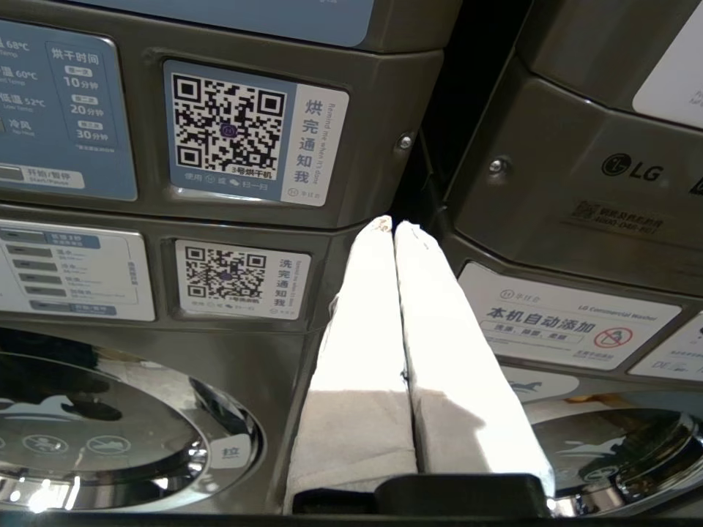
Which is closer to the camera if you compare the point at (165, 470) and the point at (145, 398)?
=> point at (145, 398)
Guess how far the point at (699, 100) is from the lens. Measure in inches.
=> 10.2
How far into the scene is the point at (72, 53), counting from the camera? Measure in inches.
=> 9.4
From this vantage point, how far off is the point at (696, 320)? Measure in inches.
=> 16.2
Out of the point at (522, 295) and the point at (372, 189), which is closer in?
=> point at (372, 189)
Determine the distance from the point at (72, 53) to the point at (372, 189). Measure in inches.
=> 7.3
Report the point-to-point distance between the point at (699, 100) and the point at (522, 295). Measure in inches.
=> 7.1
